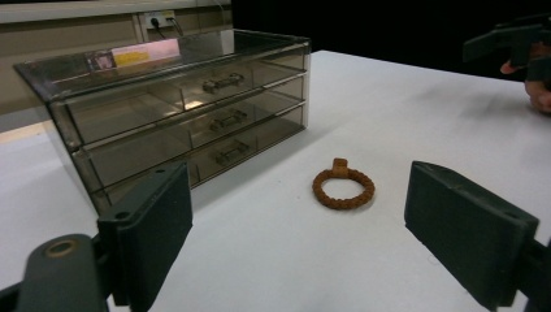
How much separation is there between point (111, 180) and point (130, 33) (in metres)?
1.434

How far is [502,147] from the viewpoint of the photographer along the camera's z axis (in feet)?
0.992

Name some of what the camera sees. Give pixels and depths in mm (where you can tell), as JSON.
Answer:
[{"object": "drawer box", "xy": [176, 111], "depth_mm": 213}, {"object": "small handle", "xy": [226, 120], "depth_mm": 249}, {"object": "ring", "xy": [343, 189]}]

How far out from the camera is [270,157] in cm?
29.2

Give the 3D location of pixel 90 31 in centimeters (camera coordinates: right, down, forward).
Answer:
(-81.7, -55.0, 123.5)

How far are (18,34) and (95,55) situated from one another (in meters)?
1.204

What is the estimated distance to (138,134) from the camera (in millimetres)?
199

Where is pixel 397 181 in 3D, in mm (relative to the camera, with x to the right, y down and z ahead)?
(110, 23, 255)

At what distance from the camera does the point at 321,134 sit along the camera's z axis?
33.5 centimetres

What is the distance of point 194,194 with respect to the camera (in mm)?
242

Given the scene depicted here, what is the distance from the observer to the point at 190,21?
1537mm

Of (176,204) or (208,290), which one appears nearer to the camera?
(176,204)

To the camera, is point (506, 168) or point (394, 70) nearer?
point (506, 168)

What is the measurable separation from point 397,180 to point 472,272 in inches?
7.67

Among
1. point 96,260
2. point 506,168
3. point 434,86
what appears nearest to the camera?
point 96,260

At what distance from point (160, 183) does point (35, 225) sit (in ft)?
0.684

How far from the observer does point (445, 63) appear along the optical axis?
0.739 metres

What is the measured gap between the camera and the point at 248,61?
0.811 ft
